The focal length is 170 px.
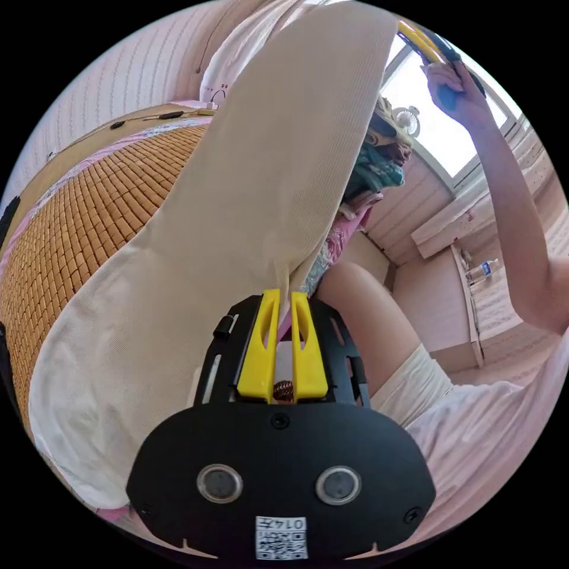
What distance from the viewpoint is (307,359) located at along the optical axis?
73 millimetres

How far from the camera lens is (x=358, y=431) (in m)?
0.041

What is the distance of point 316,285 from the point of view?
425mm

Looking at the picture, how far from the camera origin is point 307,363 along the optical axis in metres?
0.072

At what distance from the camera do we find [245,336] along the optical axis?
82 millimetres

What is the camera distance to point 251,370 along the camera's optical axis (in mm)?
68

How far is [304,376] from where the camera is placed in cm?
6.6

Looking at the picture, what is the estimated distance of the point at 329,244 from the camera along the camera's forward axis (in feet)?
1.587

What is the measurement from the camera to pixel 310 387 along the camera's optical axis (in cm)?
6.2

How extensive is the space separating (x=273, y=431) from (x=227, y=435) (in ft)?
0.050

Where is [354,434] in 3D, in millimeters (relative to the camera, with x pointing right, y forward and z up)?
(23, 41, -48)

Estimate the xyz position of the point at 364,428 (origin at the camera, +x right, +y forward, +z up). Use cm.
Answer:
(2.7, 4.2, -4.8)

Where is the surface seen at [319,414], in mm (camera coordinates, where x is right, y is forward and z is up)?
(11, 48, -43)
